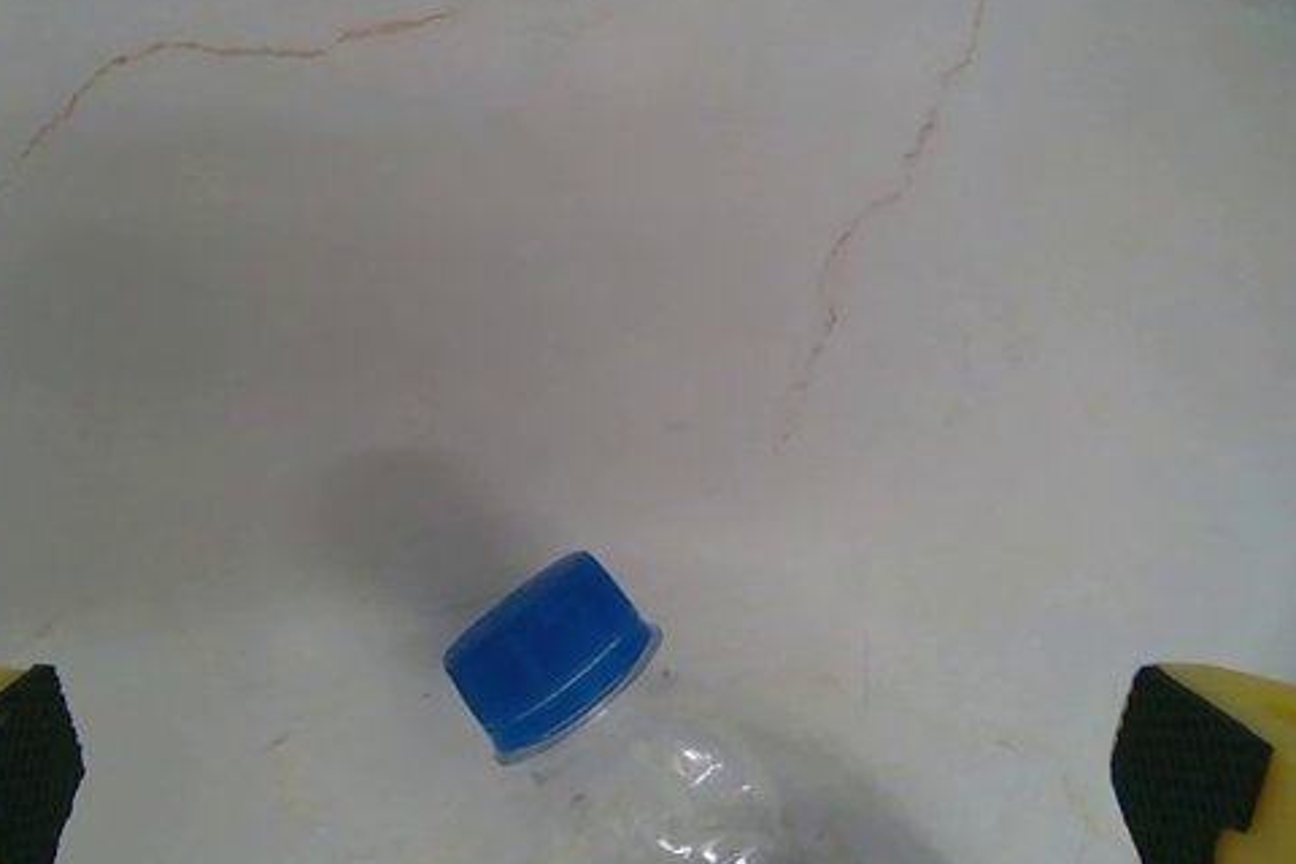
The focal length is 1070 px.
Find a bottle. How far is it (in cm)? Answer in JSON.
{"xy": [711, 841], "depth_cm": 19.6}
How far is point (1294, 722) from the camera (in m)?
0.08
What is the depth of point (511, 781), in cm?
18.8
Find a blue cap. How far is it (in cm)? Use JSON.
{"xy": [565, 638], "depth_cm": 15.7}
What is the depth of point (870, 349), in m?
0.24
